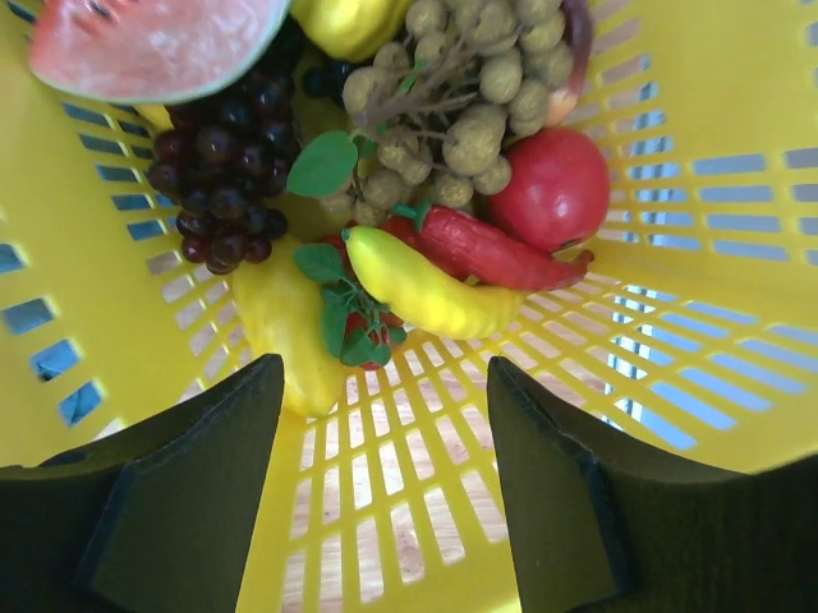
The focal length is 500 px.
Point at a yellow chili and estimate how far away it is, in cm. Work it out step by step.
Location: (428, 287)
Edges: (414, 325), (439, 268)
Span in pixels = √((439 - 414)² + (325 - 268)²) = 62 px
Real span ≈ 3.3 cm
Distance = focal length × real span / span in pixels = 500 × 3.3 / 62 = 26.6 cm
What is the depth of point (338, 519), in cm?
21.7
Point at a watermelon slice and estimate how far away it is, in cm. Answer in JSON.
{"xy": [155, 44], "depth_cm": 20.6}
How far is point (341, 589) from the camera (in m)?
0.180
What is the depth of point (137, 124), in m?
0.287
